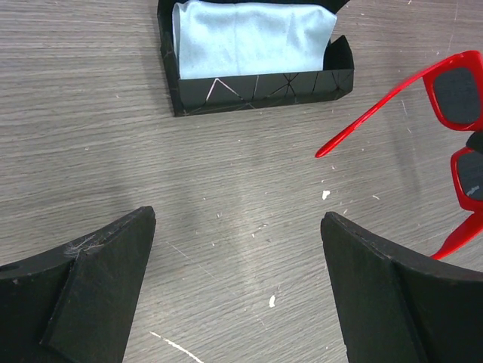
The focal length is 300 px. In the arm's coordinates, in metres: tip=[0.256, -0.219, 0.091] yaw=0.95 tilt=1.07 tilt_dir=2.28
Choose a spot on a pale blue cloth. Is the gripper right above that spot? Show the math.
Pale blue cloth: at (247, 38)
Spot straight below the gripper: (194, 218)
Gap right in the picture ≈ 0.032 m
Gap up in the picture ≈ 0.143 m
Picture right, in the arm's axes = (cos(yaw), sin(yaw)) = (cos(0.95), sin(0.95)) = (0.582, 0.813)
Picture up, in the arm's axes = (-sin(yaw), cos(yaw)) = (-0.813, 0.582)
Move = gap right × picture right + gap up × picture up = 0.032 × (0.582, 0.813) + 0.143 × (-0.813, 0.582) = (-0.098, 0.109) m
Goal = tip + move = (0.256, -0.219) + (-0.098, 0.109) = (0.158, -0.110) m
Distance to move = √((-0.098)² + 0.109²) = 0.147 m
Lined up (within 0.02 m)? 0.147 ≥ 0.02, so no
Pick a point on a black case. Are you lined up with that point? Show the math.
Black case: at (260, 91)
Spot straight below the gripper: (194, 218)
Gap right in the picture ≈ 0.039 m
Gap up in the picture ≈ 0.095 m
Picture right, in the arm's axes = (cos(yaw), sin(yaw)) = (cos(0.95), sin(0.95)) = (0.582, 0.813)
Picture up, in the arm's axes = (-sin(yaw), cos(yaw)) = (-0.813, 0.582)
Move = gap right × picture right + gap up × picture up = 0.039 × (0.582, 0.813) + 0.095 × (-0.813, 0.582) = (-0.055, 0.087) m
Goal = tip + move = (0.256, -0.219) + (-0.055, 0.087) = (0.201, -0.132) m
Distance to move = √((-0.055)² + 0.087²) = 0.103 m
Lined up (within 0.02 m)? 0.103 ≥ 0.02, so no
